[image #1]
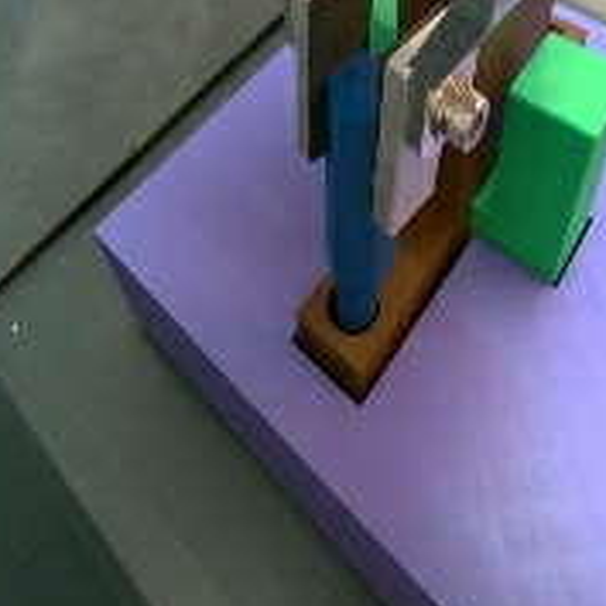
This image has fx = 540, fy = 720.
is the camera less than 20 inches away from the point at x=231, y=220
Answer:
Yep
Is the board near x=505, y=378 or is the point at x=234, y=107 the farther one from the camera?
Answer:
The point at x=234, y=107
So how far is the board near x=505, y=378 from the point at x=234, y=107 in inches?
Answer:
Around 6.4 inches
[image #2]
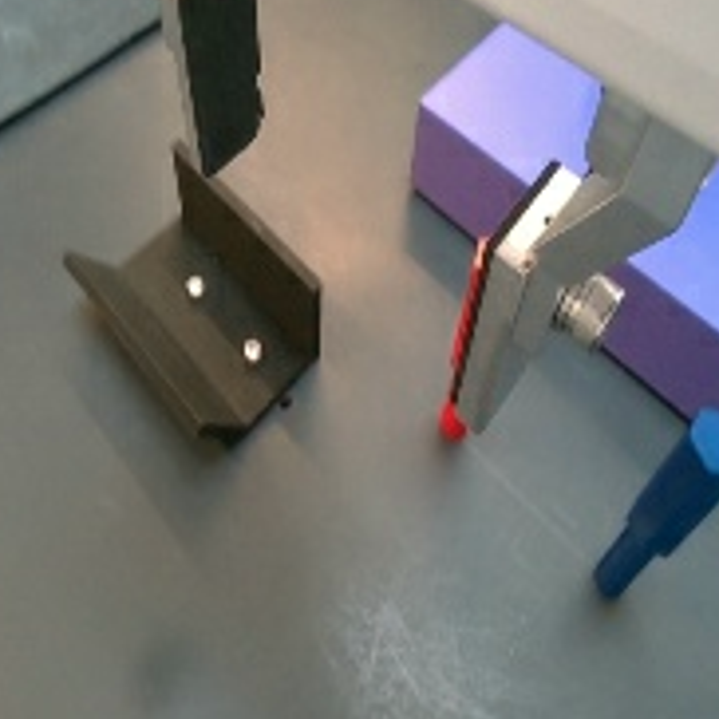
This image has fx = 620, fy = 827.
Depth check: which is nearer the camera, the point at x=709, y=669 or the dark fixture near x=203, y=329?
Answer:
The point at x=709, y=669
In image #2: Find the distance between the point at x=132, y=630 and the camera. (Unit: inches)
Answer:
Around 11.1 inches
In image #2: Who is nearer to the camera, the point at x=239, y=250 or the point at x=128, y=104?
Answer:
The point at x=239, y=250
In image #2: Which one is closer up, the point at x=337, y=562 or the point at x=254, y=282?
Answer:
The point at x=337, y=562
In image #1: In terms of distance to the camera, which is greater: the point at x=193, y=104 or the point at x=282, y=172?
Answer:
The point at x=193, y=104
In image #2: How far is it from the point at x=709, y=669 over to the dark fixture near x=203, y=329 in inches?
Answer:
Around 11.3 inches
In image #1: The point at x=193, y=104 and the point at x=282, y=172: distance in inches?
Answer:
Around 5.7 inches
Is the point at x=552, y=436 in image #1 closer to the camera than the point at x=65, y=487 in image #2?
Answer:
Yep
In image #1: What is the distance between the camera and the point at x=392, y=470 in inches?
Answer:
Around 6.9 inches
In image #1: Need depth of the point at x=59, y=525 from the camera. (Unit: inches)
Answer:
Around 8.5 inches
